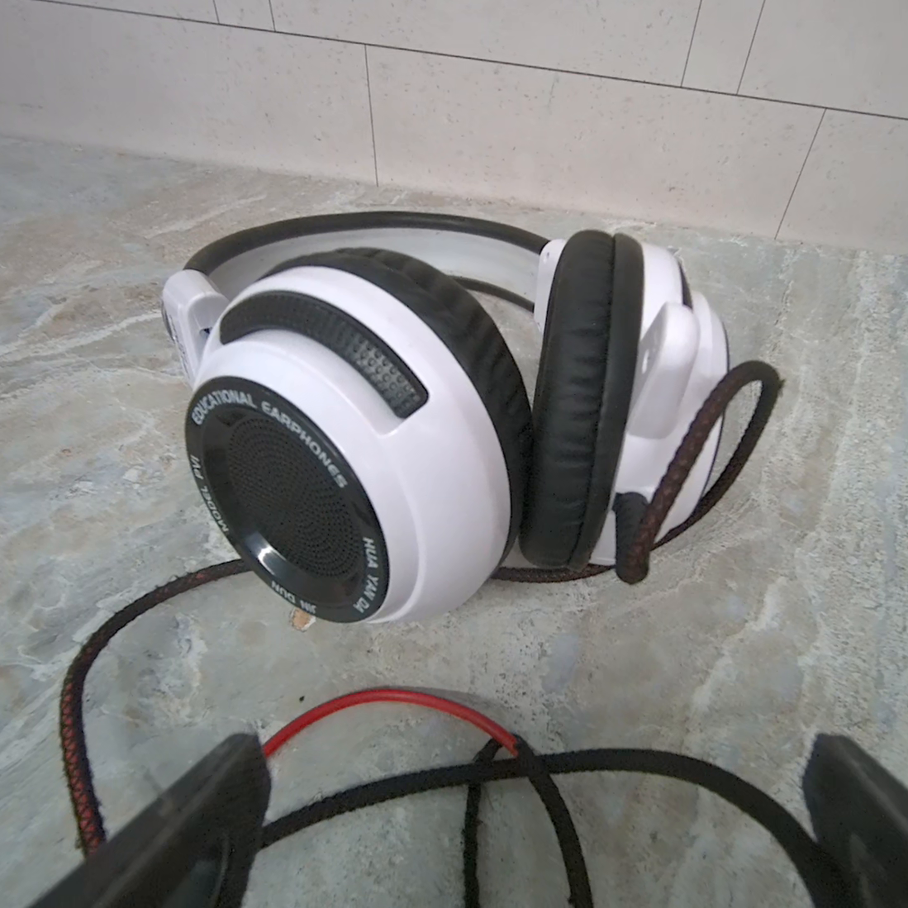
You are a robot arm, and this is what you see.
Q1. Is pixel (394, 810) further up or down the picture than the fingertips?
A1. down

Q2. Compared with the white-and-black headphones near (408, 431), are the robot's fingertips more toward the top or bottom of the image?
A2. bottom

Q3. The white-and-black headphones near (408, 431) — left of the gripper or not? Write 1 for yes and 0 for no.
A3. 1

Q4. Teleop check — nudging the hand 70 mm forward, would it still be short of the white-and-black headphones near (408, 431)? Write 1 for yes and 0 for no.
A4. 0

